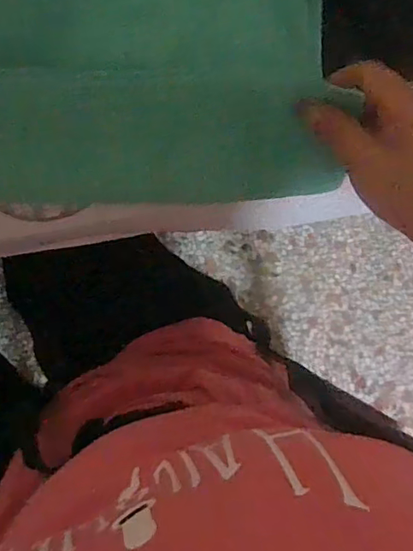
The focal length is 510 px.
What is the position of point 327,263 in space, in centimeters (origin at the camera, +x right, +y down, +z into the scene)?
(23.1, -2.6, 101.8)

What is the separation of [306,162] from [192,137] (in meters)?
0.090

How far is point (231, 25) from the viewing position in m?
0.369

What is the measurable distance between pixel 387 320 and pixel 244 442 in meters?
0.867

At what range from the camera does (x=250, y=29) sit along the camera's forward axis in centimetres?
37.1

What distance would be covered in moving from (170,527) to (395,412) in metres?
0.899

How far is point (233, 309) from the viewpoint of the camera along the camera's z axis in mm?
605

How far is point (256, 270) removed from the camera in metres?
0.981

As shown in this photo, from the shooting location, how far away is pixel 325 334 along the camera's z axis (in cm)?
100.9

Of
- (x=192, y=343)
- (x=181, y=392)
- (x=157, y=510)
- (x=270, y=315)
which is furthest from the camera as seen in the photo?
(x=270, y=315)

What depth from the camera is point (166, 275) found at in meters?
0.609

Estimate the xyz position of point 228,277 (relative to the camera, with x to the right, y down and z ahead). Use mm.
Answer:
(39, 1, 965)

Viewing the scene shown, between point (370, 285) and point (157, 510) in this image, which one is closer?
point (157, 510)

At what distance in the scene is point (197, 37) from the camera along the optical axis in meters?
0.369

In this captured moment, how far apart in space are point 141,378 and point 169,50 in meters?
0.265

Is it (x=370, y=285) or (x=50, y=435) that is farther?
(x=370, y=285)

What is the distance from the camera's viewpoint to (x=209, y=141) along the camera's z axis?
39.5cm

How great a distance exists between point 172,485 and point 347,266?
0.845m

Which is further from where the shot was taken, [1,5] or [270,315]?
[270,315]

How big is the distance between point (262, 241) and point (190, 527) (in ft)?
2.591

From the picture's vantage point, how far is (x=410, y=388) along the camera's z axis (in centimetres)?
105.1

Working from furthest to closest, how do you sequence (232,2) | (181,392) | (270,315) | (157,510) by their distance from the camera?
(270,315) → (181,392) → (232,2) → (157,510)

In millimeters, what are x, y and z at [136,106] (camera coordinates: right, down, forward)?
(-54, -131, 381)
